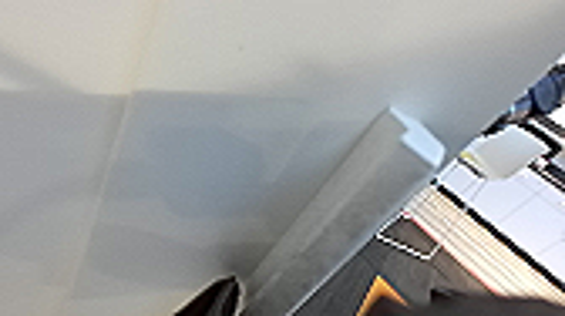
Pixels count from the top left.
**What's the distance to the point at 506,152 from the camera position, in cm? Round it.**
190 cm.

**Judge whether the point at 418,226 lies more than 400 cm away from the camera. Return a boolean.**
False

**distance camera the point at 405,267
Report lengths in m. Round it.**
2.08 m.

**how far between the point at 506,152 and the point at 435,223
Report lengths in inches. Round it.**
44 in.

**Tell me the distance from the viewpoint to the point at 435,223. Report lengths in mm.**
2830 mm.

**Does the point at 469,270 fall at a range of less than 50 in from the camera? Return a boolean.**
False

